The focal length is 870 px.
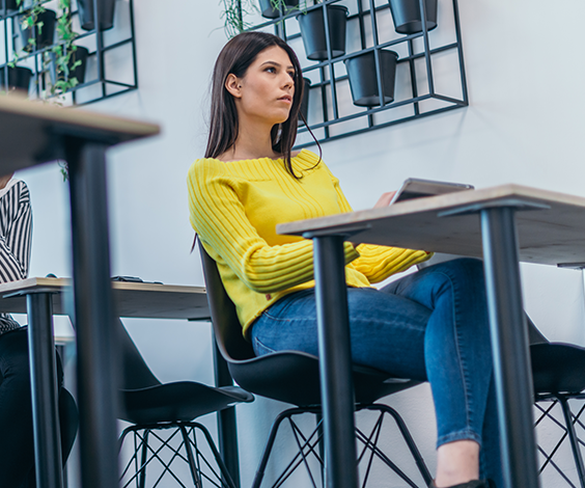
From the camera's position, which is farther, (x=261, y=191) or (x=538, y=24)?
(x=538, y=24)

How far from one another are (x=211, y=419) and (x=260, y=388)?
4.24 feet

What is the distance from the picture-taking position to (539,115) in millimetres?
2451

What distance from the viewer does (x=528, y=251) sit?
6.10ft

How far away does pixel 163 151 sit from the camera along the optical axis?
327cm

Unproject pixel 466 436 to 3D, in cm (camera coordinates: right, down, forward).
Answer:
(27, 30, 138)

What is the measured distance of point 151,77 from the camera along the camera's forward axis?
333 cm

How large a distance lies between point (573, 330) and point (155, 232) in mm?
1580

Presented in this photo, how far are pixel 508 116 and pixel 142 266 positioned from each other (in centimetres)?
150

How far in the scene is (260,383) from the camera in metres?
1.81

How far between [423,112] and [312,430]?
1.06 m

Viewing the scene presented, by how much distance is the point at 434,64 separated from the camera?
265cm

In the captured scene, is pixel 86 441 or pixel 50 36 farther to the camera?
pixel 50 36

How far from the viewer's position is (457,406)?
55.4 inches

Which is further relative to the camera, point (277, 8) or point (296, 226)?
point (277, 8)

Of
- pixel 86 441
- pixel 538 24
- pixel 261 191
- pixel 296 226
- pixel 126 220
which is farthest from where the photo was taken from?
pixel 126 220

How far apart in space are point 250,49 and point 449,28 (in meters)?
0.70

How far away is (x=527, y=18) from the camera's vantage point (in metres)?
2.49

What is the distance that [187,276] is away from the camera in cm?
314

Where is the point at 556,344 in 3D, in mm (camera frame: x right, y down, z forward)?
(527, 200, 1759)

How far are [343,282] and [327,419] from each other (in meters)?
0.23

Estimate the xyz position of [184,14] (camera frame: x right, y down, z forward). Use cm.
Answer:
(-41, -87, 326)

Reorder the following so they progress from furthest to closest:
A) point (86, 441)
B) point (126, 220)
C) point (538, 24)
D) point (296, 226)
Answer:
1. point (126, 220)
2. point (538, 24)
3. point (296, 226)
4. point (86, 441)
